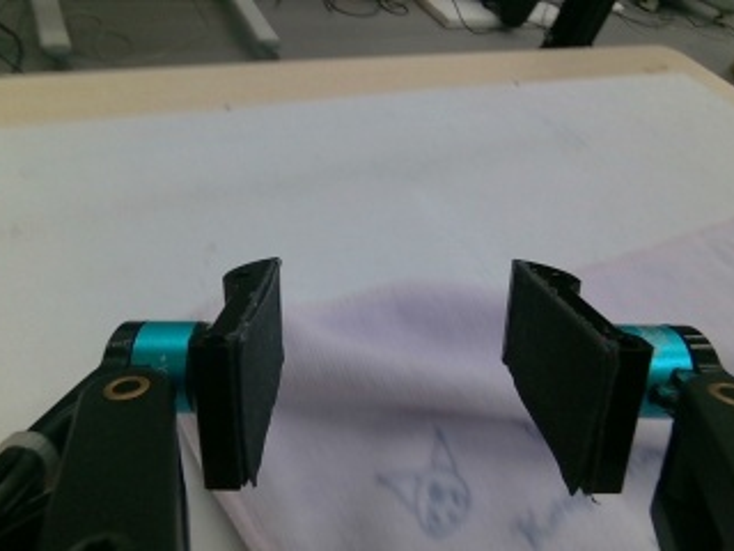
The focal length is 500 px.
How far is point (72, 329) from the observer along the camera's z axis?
0.16 m

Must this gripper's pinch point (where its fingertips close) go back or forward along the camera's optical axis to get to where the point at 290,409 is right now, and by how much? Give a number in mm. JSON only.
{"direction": "forward", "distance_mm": 45}

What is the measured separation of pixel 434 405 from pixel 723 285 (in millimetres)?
178

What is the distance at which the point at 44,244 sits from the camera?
17.6 cm

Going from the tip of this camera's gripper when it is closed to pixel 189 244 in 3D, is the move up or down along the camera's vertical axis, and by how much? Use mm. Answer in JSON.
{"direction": "up", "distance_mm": 19}

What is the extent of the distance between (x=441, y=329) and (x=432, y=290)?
0.061 ft

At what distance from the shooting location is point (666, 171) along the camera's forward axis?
0.31 metres

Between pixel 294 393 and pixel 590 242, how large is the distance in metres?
0.17

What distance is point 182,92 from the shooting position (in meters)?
0.26

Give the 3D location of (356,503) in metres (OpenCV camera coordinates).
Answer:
(-0.003, 0.066, 0.145)

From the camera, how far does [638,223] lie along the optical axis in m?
0.27

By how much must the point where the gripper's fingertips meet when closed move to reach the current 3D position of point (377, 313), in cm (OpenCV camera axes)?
(-0.1, 0.7, 7.7)

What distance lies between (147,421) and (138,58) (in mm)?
1585

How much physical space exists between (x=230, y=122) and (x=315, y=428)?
6.38 inches

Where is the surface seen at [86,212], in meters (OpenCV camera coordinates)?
(-0.110, -0.025, 0.190)

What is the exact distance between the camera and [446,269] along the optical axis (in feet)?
0.70

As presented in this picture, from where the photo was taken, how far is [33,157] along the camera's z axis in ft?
0.66

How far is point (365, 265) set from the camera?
205 millimetres

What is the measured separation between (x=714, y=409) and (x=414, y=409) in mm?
112

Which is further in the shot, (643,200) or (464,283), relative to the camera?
(643,200)

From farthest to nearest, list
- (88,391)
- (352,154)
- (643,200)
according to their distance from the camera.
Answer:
(643,200) → (352,154) → (88,391)

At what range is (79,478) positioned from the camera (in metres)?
0.05

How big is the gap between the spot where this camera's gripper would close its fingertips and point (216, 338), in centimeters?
5.1

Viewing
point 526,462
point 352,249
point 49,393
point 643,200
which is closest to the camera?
point 49,393

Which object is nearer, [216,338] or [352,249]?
[216,338]

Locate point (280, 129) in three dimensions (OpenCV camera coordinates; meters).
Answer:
(-0.044, -0.074, 0.252)

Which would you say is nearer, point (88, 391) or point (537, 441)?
point (88, 391)
